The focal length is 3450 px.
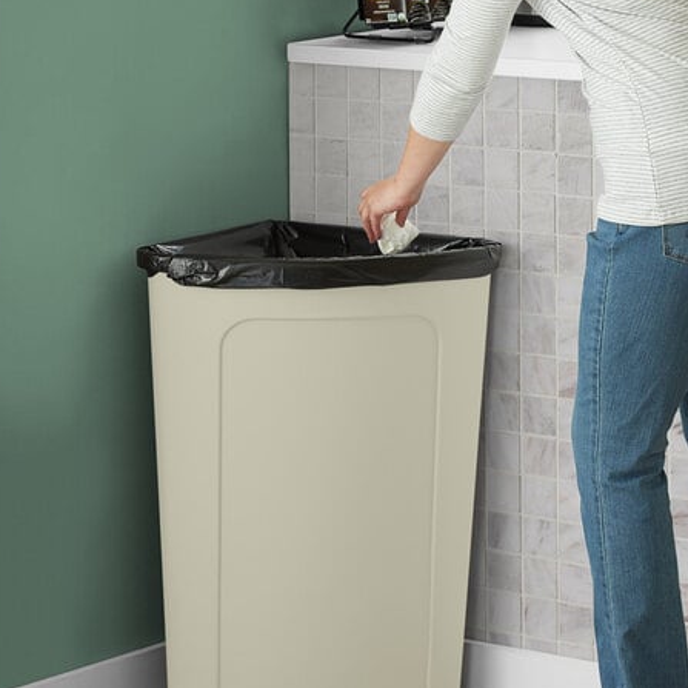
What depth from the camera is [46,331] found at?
15.3 ft

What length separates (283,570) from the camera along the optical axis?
477 centimetres

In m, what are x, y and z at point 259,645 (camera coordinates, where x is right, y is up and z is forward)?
(-0.12, -0.42, 4.82)

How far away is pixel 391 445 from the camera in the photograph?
188 inches

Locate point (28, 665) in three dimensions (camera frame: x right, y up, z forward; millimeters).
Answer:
(-433, -441, 4720)

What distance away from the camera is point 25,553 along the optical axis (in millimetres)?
4686

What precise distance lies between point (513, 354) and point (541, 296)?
113mm

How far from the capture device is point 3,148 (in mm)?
4495

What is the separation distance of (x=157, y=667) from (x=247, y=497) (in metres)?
0.46

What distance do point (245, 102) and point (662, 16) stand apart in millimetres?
1344

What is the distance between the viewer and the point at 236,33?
5.12 m

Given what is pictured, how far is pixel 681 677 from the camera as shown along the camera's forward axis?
4273 mm

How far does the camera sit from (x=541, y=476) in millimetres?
4957

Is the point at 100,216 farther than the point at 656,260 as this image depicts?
Yes

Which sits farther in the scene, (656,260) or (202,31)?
(202,31)

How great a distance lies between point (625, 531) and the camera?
4194 mm

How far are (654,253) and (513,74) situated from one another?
34.4 inches

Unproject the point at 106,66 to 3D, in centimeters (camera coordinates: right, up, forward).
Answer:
(-33, 38, 476)

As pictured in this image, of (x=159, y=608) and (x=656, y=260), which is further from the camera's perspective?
(x=159, y=608)

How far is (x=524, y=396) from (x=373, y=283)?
411 mm

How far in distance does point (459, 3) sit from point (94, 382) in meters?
1.05
